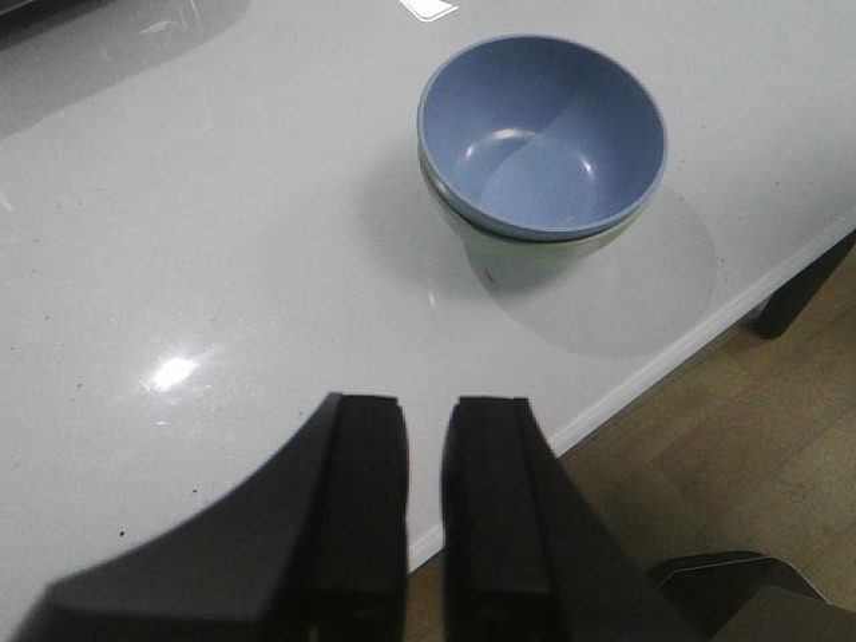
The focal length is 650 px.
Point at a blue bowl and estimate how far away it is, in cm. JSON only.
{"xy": [542, 139], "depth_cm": 41.2}
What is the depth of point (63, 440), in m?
0.347
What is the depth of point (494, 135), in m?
0.409
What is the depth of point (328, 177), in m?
0.431
